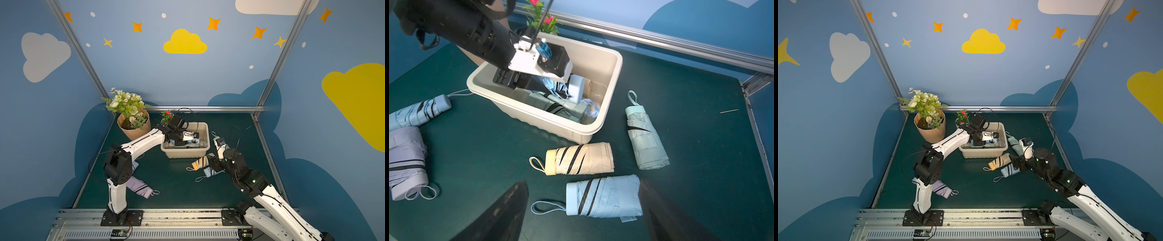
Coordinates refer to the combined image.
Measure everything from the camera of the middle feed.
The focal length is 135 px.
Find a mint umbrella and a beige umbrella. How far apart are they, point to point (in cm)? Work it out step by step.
Mint umbrella: at (556, 106), depth ≈ 36.0 cm
Beige umbrella: at (582, 159), depth ≈ 31.2 cm
Offset in the image plane ≈ 13.6 cm
Depth offset = 36.0 − 31.2 = 4.8 cm
Total distance = √(offset in the image plane² + depth offset²) = √(13.6² + 4.8²) = 14.4 cm
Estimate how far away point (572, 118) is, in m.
0.362
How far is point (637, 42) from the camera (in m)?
0.524
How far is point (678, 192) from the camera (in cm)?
31.1
